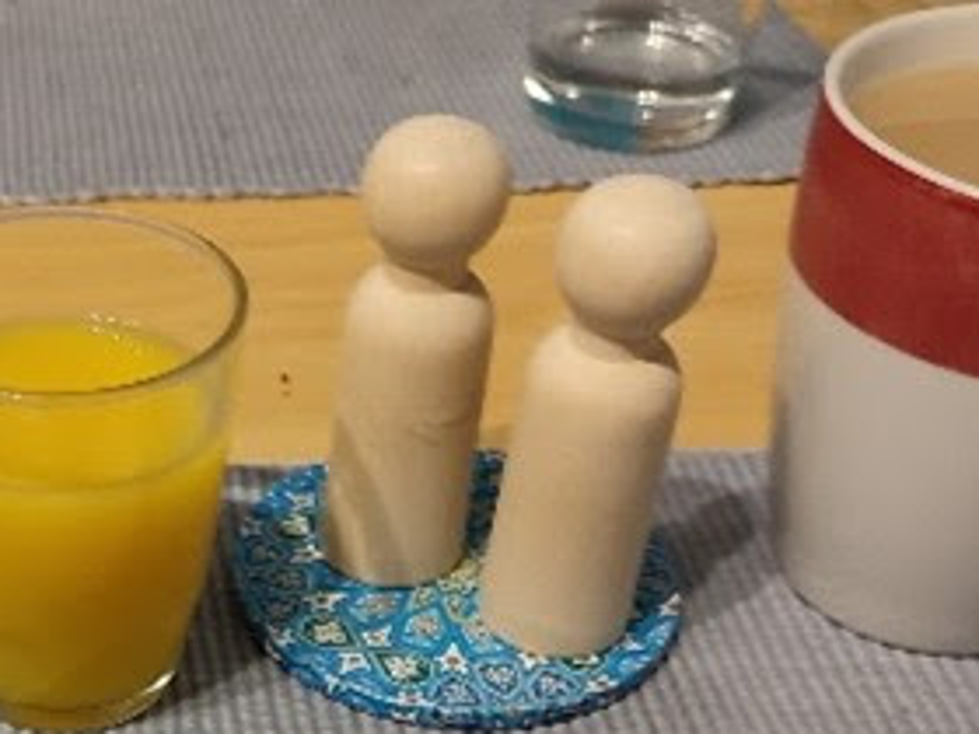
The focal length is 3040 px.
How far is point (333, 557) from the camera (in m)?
0.587
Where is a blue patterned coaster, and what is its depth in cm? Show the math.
Pixel: (424, 623)
Endpoints: (236, 578), (645, 676)
Span in pixels = sqrt((645 - 236)**2 + (676 - 578)**2) = 421 px
Real span ~ 7.9 cm
Depth = focal length * real span / span in pixels = 3040 * 7.9 / 421 = 57.0 cm
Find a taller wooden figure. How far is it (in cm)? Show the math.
Pixel: (596, 421)
Endpoints: (540, 651), (652, 176)
Span in pixels = sqrt((652 - 540)**2 + (651 - 176)**2) = 488 px
Real span ~ 8.8 cm
Depth = focal length * real span / span in pixels = 3040 * 8.8 / 488 = 54.8 cm
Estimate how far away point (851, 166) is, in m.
0.547
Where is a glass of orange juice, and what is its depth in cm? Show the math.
Pixel: (61, 449)
Endpoints: (54, 211), (68, 728)
Span in pixels = sqrt((68 - 54)**2 + (728 - 211)**2) = 517 px
Real span ~ 9.1 cm
Depth = focal length * real span / span in pixels = 3040 * 9.1 / 517 = 53.5 cm
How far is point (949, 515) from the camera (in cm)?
56.8
